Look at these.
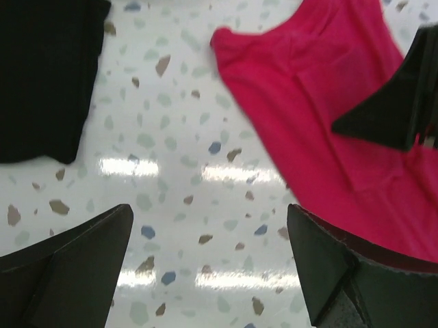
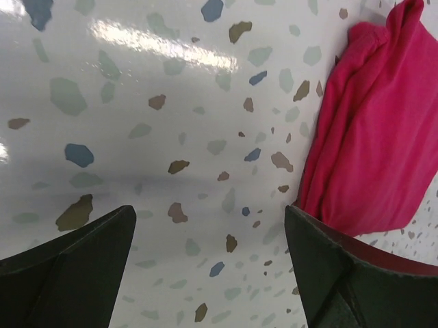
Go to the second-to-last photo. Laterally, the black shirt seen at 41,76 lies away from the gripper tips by 17.1 cm to the left.
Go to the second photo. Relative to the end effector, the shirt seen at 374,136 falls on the right.
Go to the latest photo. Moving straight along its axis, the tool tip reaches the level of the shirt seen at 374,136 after 9.2 cm.
